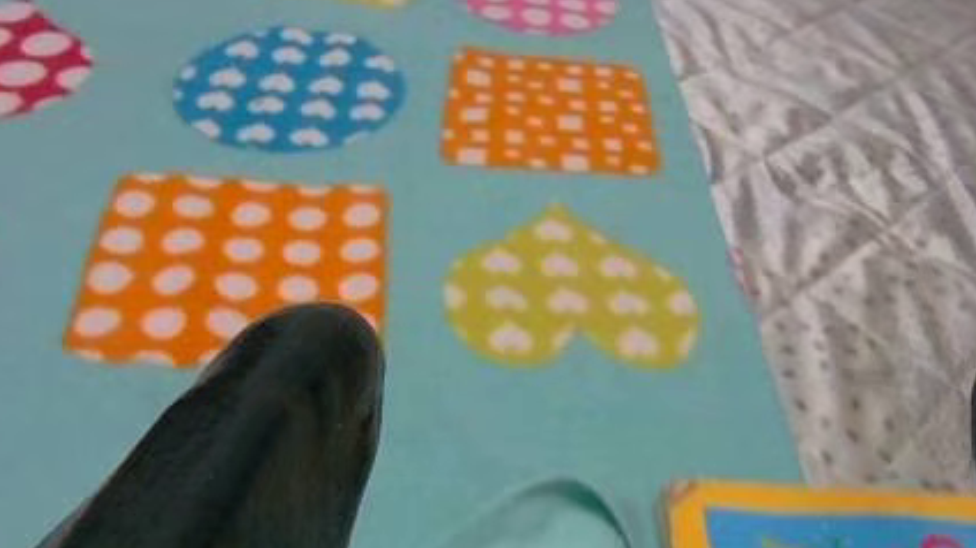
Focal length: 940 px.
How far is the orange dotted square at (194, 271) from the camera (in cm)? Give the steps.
True size ≈ 13.3 cm
Endpoints: (85, 265), (384, 282)
Size in pixels = sqrt((384 - 85)^2 + (282 - 265)^2) = 299 px
Depth = focal length * true size / size in pixels = 940 * 13.3 / 299 = 41.8 cm
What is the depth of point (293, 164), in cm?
51.1
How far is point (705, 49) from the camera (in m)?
0.708
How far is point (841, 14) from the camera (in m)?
0.803
